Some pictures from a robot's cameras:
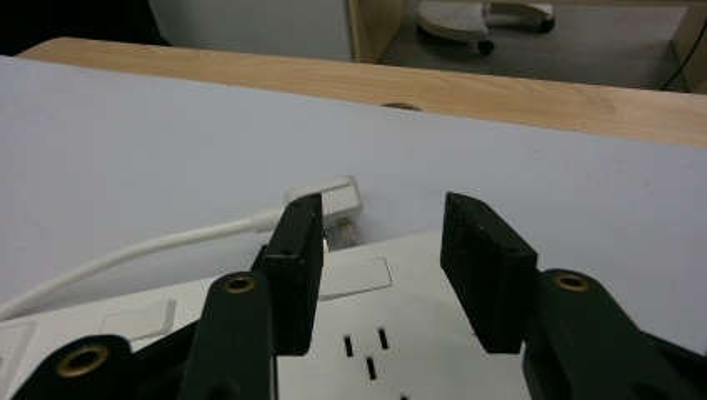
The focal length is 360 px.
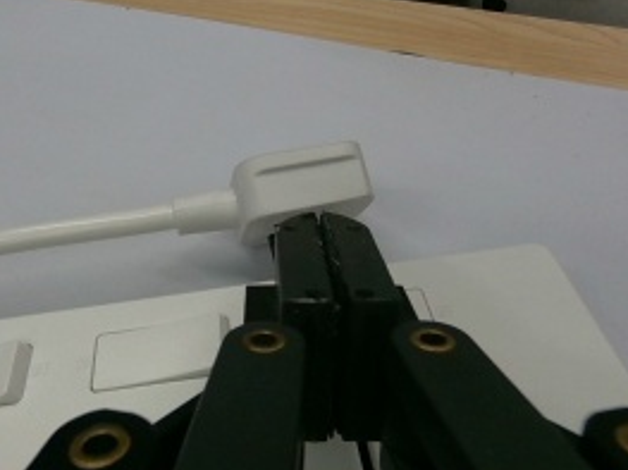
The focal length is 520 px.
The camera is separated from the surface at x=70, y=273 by 15.4 centimeters.
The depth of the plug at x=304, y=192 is 13.3 centimeters.
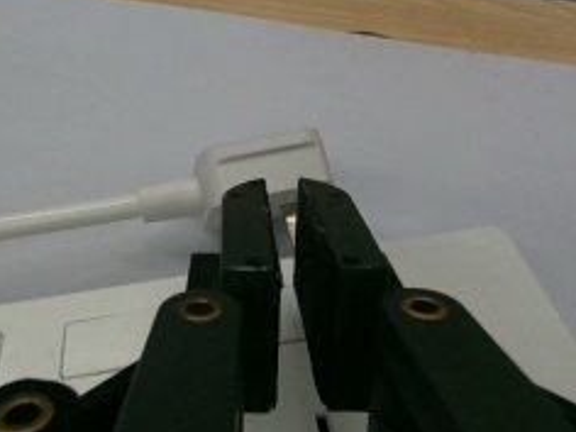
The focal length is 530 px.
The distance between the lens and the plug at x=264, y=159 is 14.0 centimeters.
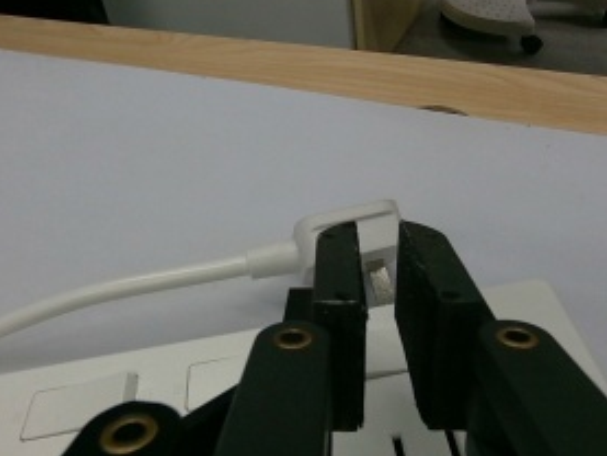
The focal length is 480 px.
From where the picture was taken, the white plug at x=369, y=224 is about 15.1 centimeters away.
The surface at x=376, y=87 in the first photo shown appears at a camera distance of 33.5 centimeters.
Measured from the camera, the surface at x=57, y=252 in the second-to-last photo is 16.3 centimeters away.
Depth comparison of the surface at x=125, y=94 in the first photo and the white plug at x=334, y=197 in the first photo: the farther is the surface at x=125, y=94 in the first photo.
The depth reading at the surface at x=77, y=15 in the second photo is 27.5 centimeters.
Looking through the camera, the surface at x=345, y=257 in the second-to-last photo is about 7.8 centimeters away.
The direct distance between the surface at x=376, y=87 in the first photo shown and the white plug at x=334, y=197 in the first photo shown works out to 19.8 centimeters.
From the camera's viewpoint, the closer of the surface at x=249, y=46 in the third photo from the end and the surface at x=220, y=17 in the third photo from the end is the surface at x=249, y=46 in the third photo from the end.
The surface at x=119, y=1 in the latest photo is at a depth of 151.1 centimeters.
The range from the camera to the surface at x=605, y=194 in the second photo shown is 17.5 centimeters.
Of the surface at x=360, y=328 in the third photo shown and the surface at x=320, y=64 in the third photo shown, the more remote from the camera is the surface at x=320, y=64 in the third photo shown.
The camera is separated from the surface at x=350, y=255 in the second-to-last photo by 7.8 centimeters.
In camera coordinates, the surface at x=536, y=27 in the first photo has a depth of 171.9 centimeters.
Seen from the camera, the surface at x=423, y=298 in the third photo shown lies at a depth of 7.3 centimeters.
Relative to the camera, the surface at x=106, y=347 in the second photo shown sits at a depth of 10.9 centimeters.
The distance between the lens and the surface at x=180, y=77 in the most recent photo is 32.1 centimeters.
